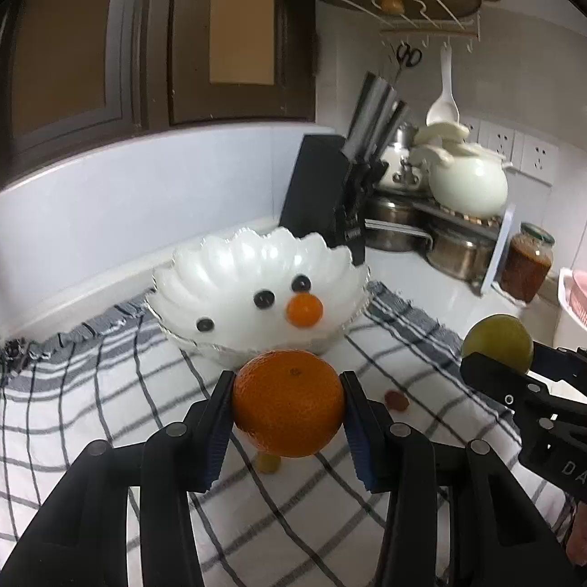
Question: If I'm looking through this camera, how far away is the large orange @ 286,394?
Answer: 9.4 centimeters

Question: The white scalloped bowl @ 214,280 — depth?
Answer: 42.7 centimeters

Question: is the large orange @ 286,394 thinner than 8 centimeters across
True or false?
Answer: true

